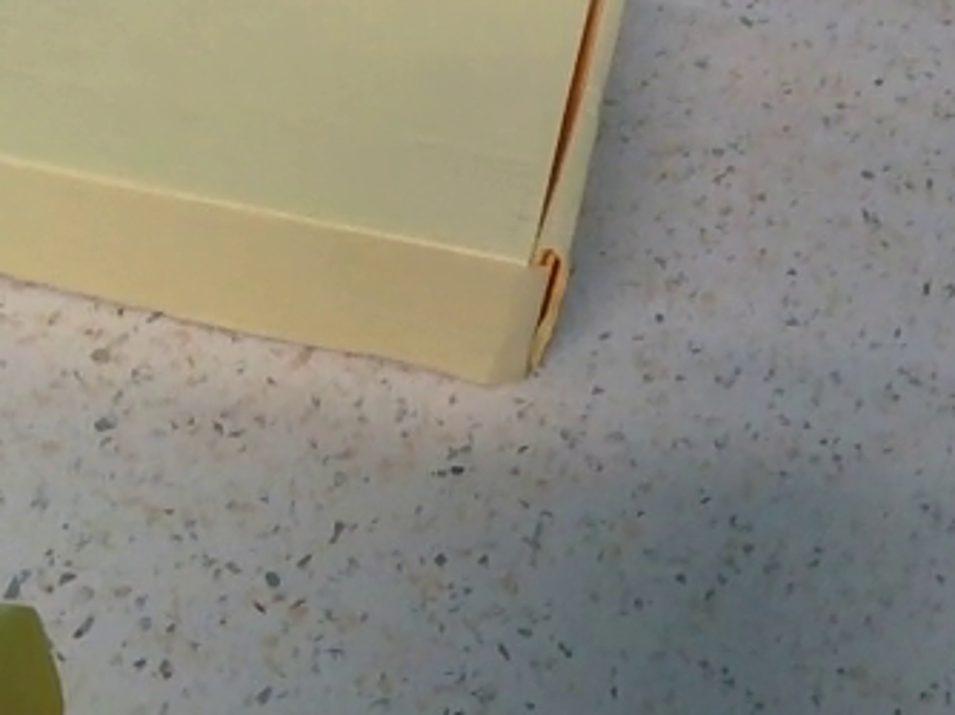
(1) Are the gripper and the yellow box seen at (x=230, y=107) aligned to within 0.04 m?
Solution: no
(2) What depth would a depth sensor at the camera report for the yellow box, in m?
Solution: 0.239 m
